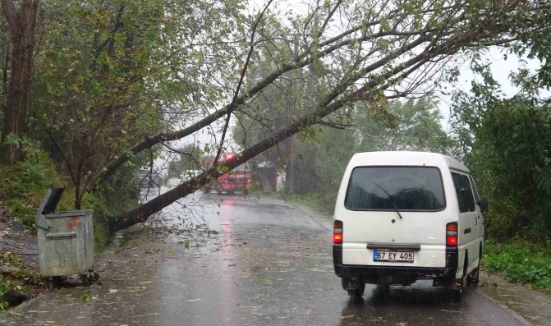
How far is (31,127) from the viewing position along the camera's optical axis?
1875 cm

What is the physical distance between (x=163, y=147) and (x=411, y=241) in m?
11.3

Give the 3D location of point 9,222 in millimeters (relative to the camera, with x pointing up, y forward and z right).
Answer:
(-1190, 14483, -5283)

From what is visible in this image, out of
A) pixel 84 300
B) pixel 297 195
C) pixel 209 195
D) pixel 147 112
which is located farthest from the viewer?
pixel 297 195

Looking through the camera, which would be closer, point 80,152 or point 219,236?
point 80,152

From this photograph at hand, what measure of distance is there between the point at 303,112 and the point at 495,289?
8221 millimetres

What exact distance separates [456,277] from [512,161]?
645cm

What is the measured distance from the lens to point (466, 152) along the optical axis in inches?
765

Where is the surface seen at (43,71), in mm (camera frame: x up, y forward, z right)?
(2140, 16970, -5387)

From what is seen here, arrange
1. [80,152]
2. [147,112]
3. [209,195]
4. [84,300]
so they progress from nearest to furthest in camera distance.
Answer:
[84,300]
[80,152]
[147,112]
[209,195]

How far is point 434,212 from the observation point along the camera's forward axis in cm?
938

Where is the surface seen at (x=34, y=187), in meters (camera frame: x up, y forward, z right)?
(-0.55, 16.28, -5.37)

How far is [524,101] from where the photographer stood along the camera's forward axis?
1537cm

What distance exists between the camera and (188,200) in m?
22.5

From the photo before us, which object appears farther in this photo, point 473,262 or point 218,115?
point 218,115

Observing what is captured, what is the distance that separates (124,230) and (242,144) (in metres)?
5.44

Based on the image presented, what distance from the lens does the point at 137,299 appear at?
1022 centimetres

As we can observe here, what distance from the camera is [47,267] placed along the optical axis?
34.4ft

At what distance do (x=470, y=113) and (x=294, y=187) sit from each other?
36048 millimetres

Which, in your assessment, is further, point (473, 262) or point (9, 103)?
point (9, 103)

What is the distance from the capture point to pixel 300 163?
51652 mm

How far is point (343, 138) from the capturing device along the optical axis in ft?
144

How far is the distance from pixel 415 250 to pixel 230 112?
30.8ft
